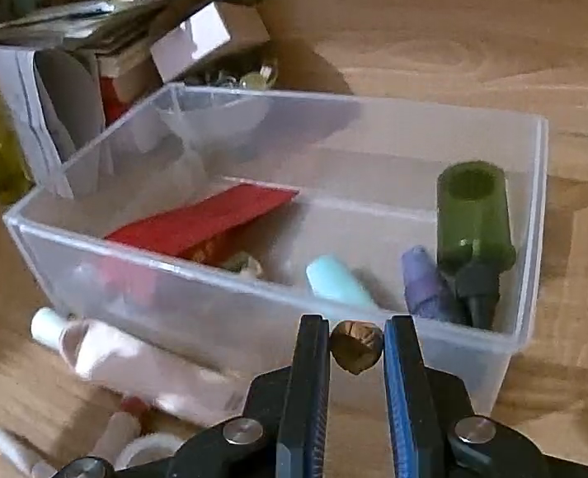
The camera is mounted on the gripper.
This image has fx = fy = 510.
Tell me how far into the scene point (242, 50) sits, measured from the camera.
16 inches
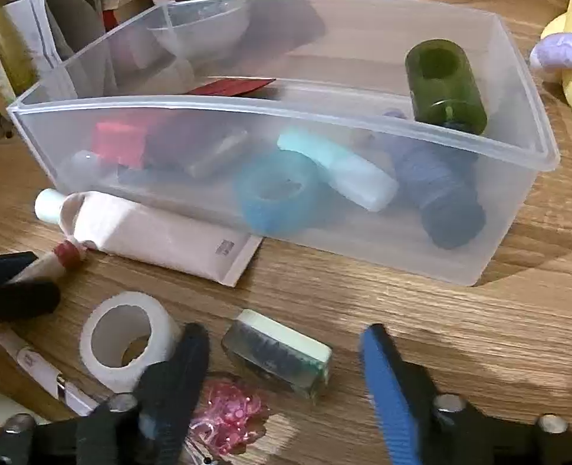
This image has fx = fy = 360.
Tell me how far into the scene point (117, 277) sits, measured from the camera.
7 inches
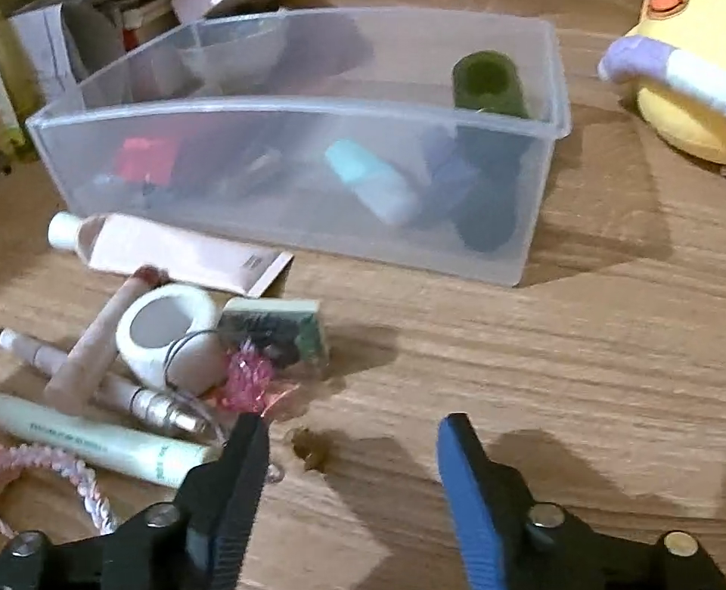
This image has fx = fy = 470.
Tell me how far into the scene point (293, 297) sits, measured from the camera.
8 inches
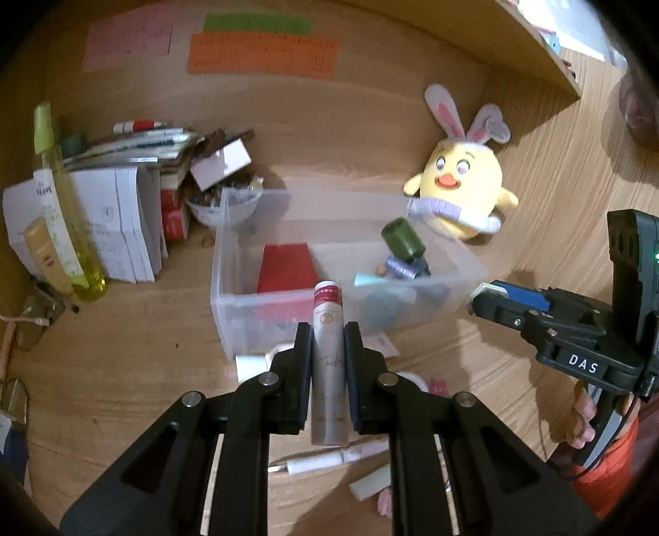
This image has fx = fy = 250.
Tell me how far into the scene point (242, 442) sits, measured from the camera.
2 inches
